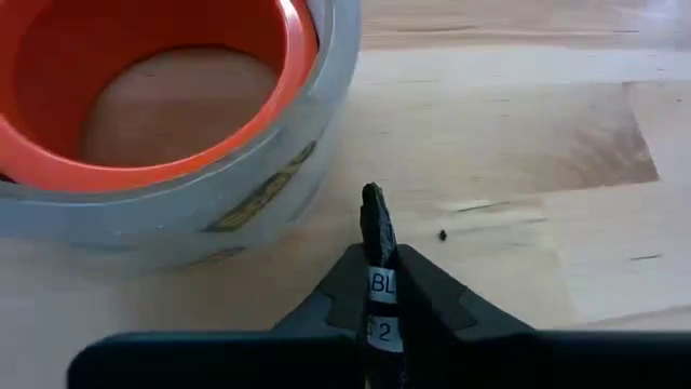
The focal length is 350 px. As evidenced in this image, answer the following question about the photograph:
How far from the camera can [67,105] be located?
10.3 centimetres

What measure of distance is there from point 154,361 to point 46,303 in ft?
0.308

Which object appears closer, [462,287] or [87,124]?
[462,287]

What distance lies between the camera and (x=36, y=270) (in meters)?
0.101

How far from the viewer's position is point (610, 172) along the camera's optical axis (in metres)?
0.120

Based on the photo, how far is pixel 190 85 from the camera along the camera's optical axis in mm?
117

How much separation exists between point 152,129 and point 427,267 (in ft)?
0.312

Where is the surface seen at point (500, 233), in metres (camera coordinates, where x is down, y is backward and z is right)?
(0.011, -0.112, 0.049)

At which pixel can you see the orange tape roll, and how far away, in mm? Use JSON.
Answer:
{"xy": [141, 98], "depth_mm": 115}

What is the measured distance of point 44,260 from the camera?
0.102m

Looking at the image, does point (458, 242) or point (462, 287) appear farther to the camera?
point (458, 242)

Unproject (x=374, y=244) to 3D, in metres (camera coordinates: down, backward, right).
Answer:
(0.013, -0.095, 0.007)

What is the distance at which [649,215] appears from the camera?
11.7cm

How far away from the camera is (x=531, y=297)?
0.353ft

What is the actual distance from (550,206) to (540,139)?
24 millimetres

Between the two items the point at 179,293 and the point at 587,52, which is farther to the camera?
the point at 587,52

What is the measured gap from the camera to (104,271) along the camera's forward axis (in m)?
0.102

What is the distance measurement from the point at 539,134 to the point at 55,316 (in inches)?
6.38
